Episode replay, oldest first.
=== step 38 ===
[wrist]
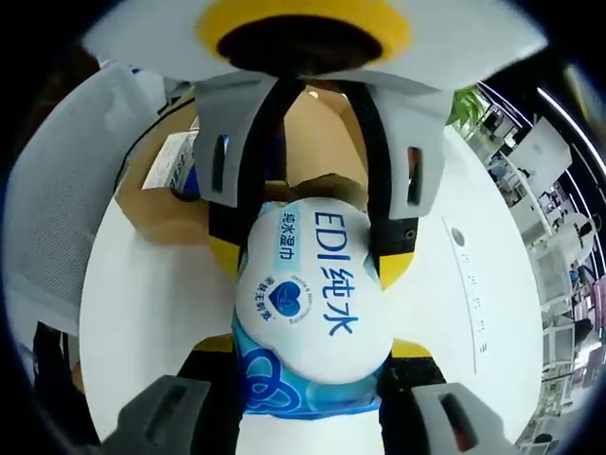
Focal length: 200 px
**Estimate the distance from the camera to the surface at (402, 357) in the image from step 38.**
approximately 7.4 centimetres

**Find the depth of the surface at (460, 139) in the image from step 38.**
approximately 68.9 centimetres

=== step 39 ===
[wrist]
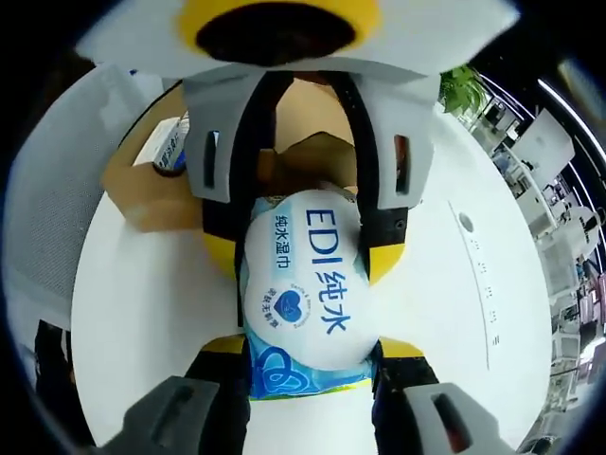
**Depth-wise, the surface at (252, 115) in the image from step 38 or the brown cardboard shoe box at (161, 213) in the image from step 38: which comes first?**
the surface at (252, 115) in the image from step 38

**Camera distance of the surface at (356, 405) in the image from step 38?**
approximately 6.5 centimetres

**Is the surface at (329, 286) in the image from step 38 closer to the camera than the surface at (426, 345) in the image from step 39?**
yes

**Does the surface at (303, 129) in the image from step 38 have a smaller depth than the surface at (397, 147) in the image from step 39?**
no

